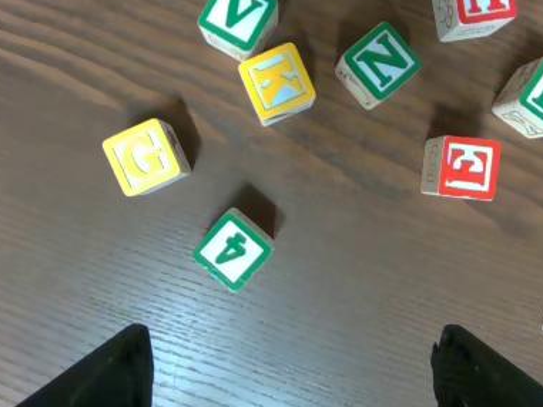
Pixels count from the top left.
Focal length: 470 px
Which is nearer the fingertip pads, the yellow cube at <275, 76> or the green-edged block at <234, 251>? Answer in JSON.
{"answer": "green-edged block"}

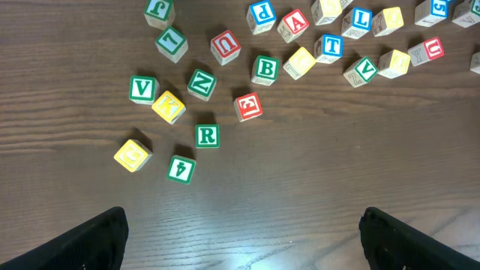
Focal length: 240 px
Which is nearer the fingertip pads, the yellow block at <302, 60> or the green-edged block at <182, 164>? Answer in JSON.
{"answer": "green-edged block"}

